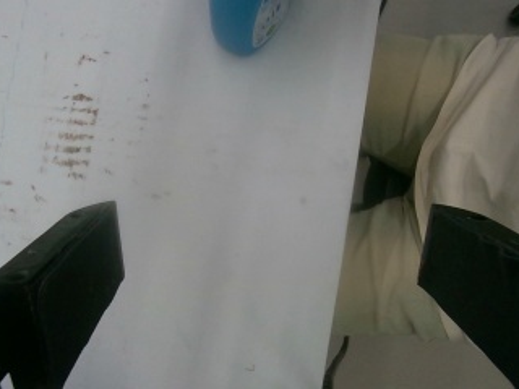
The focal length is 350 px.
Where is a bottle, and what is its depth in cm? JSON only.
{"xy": [248, 20], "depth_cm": 23.9}
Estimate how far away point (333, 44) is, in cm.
30.0
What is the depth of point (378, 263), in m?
0.387
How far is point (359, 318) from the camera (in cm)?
38.8
